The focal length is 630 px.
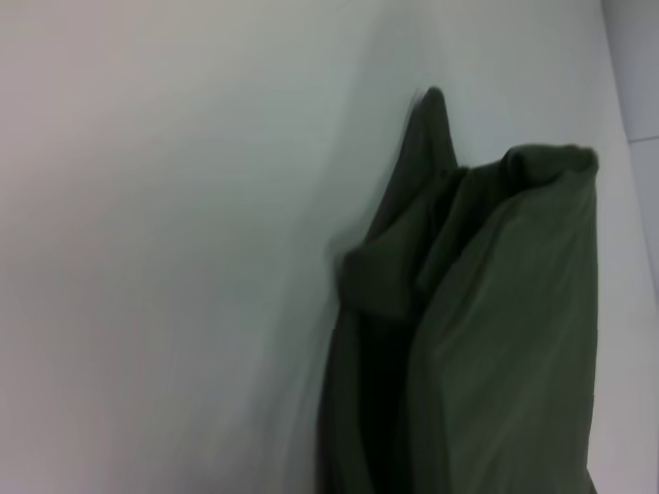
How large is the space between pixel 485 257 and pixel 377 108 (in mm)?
75

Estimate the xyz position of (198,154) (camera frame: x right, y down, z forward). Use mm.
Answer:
(-31, -24, 158)

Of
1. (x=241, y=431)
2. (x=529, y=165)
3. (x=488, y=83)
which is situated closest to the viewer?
(x=241, y=431)

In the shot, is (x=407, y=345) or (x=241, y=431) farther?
(x=407, y=345)

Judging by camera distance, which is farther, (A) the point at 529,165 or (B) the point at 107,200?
(A) the point at 529,165

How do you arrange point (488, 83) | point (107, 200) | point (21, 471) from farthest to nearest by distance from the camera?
point (488, 83)
point (107, 200)
point (21, 471)

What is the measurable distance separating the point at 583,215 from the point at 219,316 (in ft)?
0.525

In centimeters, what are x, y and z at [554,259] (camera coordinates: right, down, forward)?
(9.0, 0.3, 24.5)

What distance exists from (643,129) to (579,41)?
0.314 m

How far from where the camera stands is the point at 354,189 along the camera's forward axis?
0.739 ft

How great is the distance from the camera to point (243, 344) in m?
0.167

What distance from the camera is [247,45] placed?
180 mm

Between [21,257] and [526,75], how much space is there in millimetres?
412

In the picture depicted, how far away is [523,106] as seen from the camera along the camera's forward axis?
439 millimetres

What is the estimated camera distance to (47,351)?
4.70 inches

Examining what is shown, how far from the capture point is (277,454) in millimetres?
175

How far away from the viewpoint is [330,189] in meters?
0.211

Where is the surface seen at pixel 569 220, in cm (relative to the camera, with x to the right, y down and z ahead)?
(9.5, -1.2, 24.3)

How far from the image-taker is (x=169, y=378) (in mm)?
144

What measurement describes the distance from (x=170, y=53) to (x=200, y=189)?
0.110 feet

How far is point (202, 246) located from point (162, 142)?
27 mm

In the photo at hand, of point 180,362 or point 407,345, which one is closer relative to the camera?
point 180,362

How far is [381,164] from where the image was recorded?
245 millimetres
